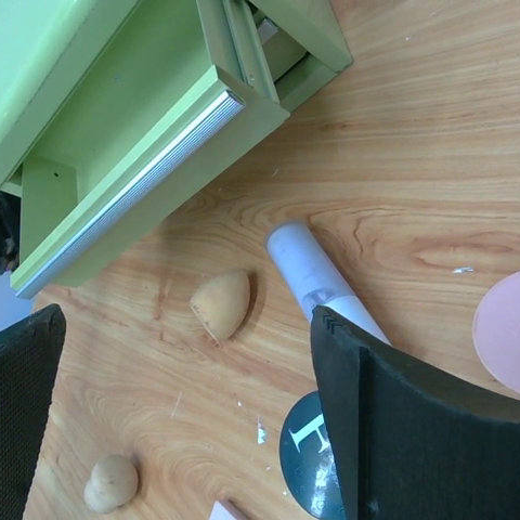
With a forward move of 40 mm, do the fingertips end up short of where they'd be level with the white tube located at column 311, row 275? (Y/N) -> Y
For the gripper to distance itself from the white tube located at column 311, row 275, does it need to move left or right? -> left
